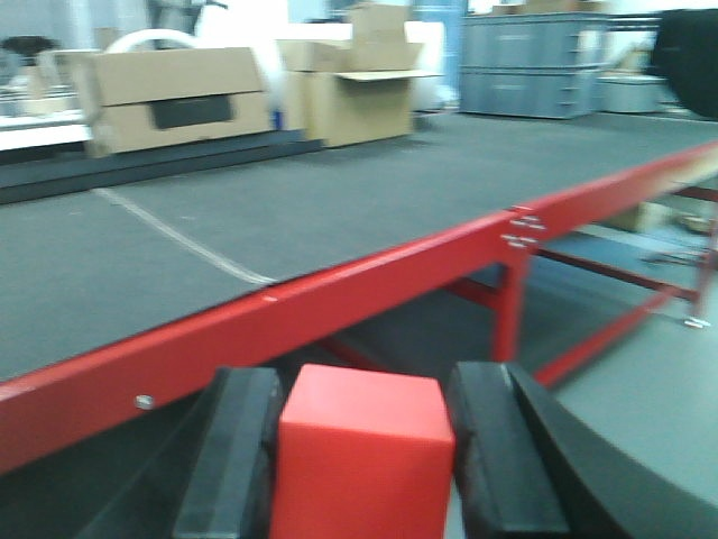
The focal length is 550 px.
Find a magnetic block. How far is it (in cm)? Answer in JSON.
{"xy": [366, 478], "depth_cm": 10.0}
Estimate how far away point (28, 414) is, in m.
0.636
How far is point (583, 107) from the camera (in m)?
2.394
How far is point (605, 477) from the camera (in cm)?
7.5
